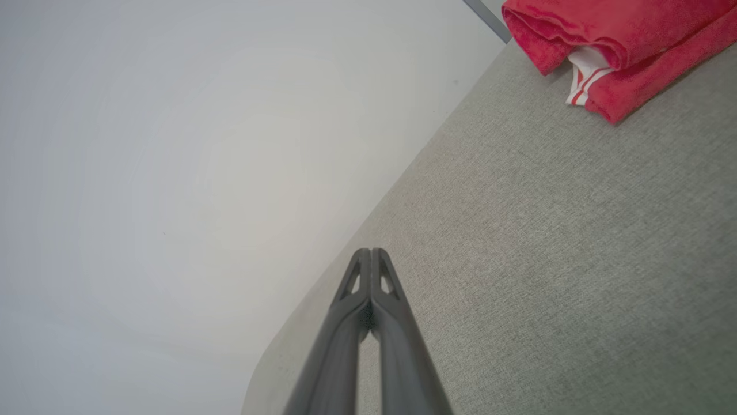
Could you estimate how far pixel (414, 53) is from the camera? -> 522 millimetres
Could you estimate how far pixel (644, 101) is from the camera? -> 154 millimetres
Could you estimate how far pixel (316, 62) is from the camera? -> 512 millimetres
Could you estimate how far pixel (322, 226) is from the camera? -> 667 millimetres
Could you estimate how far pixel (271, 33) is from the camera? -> 479 millimetres
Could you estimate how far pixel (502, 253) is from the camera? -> 194 millimetres
